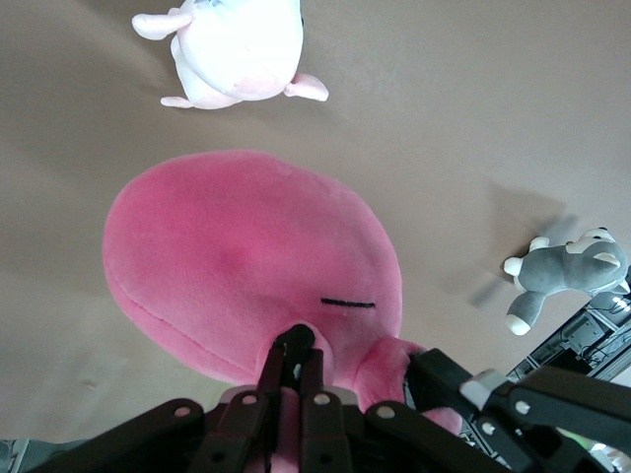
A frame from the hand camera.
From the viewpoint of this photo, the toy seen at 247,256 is 16 centimeters away.
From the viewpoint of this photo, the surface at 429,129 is 57 centimeters away.
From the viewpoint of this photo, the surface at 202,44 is 29 centimeters away.
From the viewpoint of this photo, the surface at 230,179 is 18 centimeters away.
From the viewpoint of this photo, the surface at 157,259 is 16 centimeters away.
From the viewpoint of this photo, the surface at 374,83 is 51 centimeters away.
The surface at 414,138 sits 57 centimeters from the camera.
